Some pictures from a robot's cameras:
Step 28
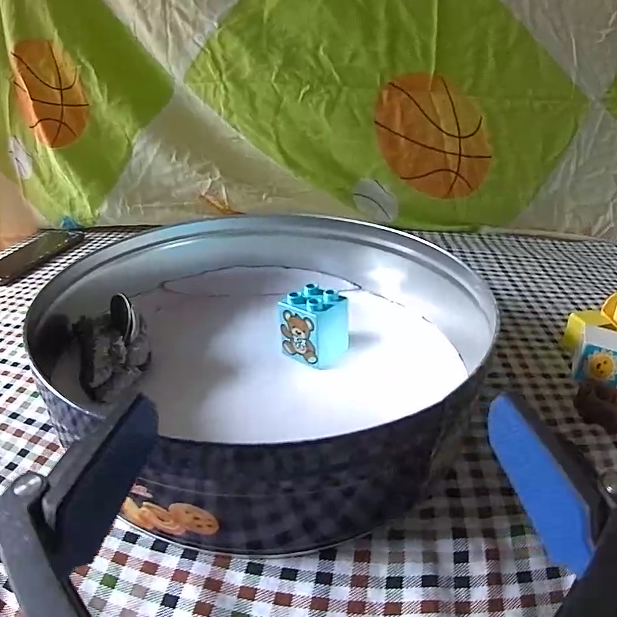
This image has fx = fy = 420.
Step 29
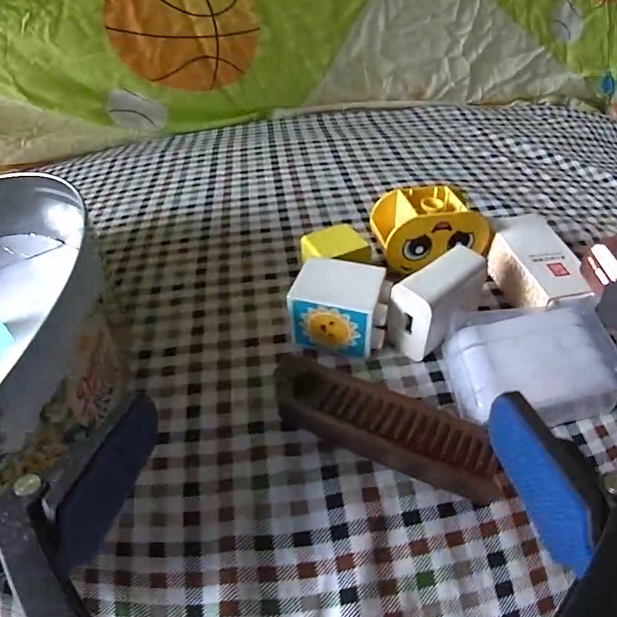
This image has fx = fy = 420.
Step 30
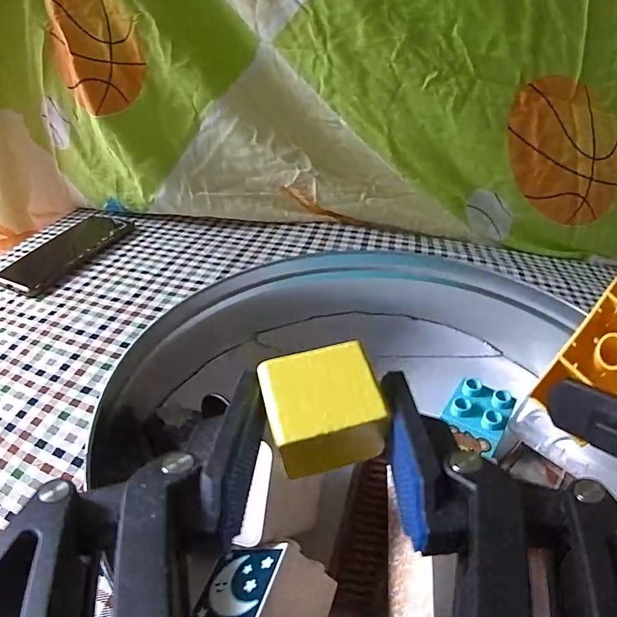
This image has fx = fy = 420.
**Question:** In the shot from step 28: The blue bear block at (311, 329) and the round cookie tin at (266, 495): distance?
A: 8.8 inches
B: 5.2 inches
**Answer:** B

